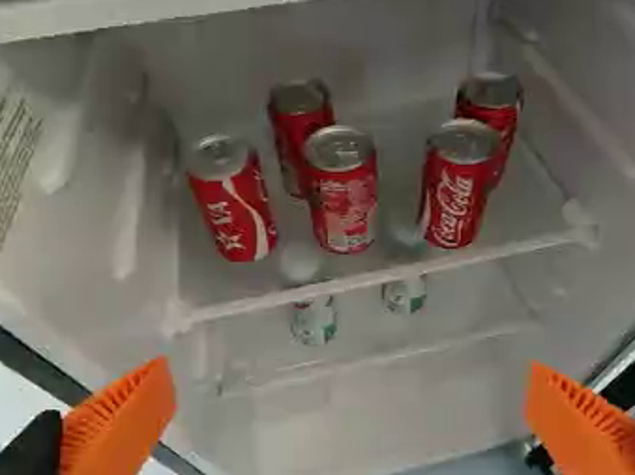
What's the grasp width for the red can @ (221, 161)? Tell me briefly.
roughly 5.2 centimetres

What is the Euclidean distance between the red can @ (221, 161) and the fridge @ (6, 6)? Tell me briefly.
roughly 16.6 centimetres

Longest side of the red can @ (221, 161) — how long? Tell me briefly.
Estimated 10.7 centimetres.

